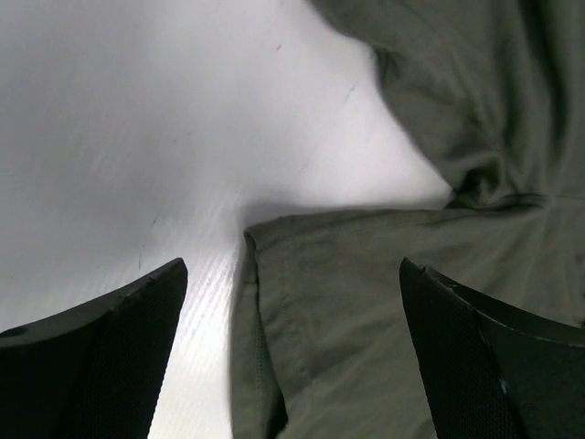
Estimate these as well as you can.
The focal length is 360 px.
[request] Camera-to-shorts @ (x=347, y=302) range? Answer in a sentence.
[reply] The shorts @ (x=347, y=302) sit 21.5 cm from the camera.
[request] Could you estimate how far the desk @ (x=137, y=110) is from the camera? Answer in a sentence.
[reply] The estimated depth of the desk @ (x=137, y=110) from the camera is 15.4 cm.
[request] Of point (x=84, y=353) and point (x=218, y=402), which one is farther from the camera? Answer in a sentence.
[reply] Comparing how far point (x=218, y=402) and point (x=84, y=353) are from the camera, the farther is point (x=218, y=402).
